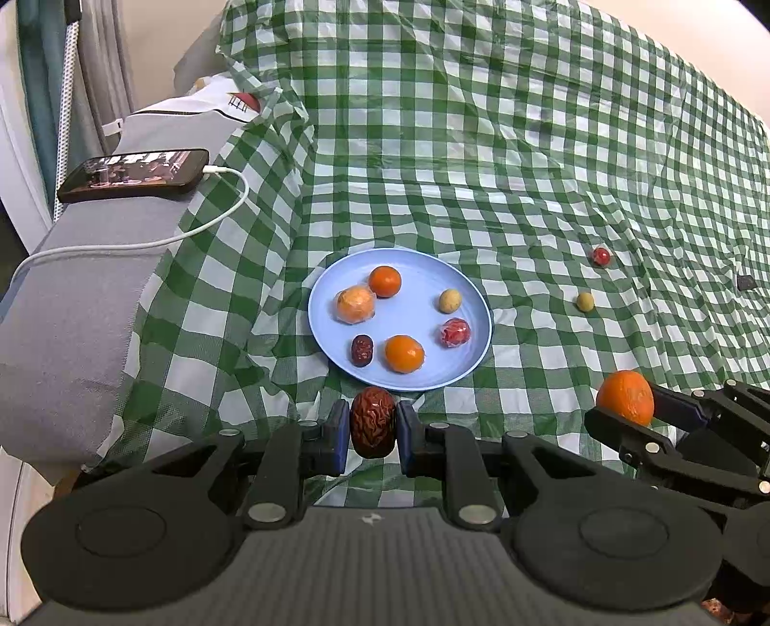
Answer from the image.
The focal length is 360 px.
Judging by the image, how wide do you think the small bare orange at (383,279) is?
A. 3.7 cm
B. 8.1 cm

A

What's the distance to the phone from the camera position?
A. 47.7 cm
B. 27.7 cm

B

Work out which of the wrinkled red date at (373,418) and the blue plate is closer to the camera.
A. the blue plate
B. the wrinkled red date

B

